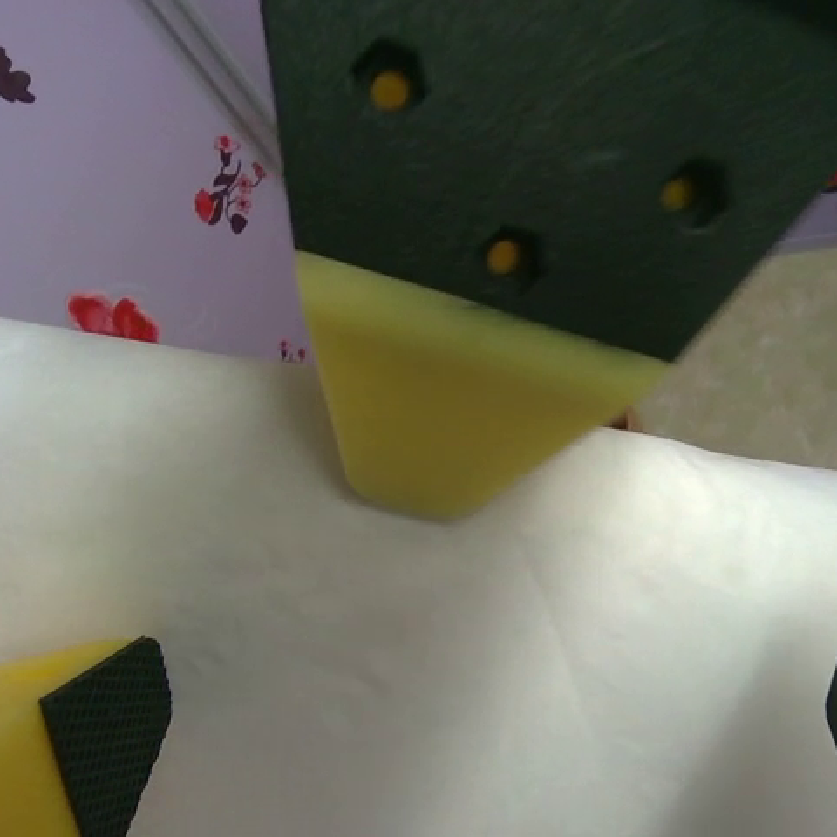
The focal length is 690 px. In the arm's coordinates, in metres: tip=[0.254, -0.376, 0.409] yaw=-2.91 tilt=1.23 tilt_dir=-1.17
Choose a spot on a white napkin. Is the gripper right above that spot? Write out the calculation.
White napkin: pixel (593, 658)
Going straight down, the gripper lands at: (539, 669)
Error right in the picture ≈ 0.008 m
Error up in the picture ≈ 0.002 m
Picture right, in the arm's axes = (cos(yaw), sin(yaw)) = (cos(-2.91), sin(-2.91)) = (-0.973, -0.230)
Picture up, in the arm's axes = (-sin(yaw), cos(yaw)) = (0.230, -0.973)
Move = error right × picture right + error up × picture up = 0.008 × (-0.973, -0.230) + 0.002 × (0.230, -0.973) = (-0.007, -0.004) m
New position = tip + move = (0.254, -0.376) + (-0.007, -0.004) = (0.247, -0.380) m
Distance to move = √((-0.007)² + (-0.004)²) = 0.008 m
Lined up (within 0.02 m)? 0.008 < 0.02, so yes
